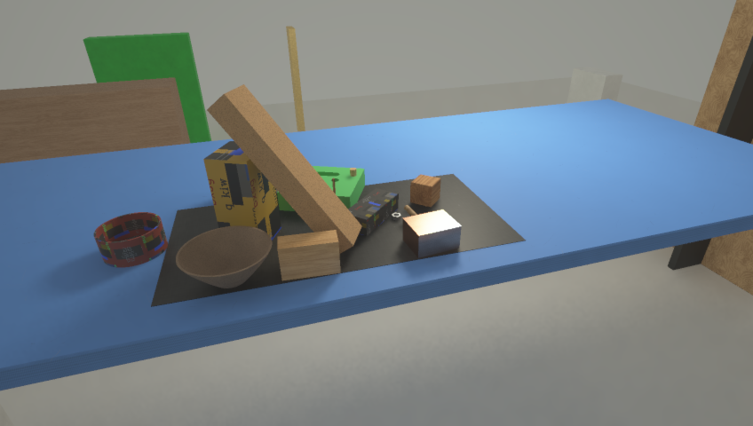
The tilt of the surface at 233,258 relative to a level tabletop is 48°.
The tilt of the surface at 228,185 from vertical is 0°.
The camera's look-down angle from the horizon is 29°.
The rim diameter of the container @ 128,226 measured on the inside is 8 cm.
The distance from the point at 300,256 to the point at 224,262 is 11 cm.
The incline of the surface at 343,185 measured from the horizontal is 1°.
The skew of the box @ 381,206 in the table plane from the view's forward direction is 31°.
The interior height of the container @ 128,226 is 4 cm.
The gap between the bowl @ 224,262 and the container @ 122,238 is 7 cm.
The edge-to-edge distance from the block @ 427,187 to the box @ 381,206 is 3 cm.
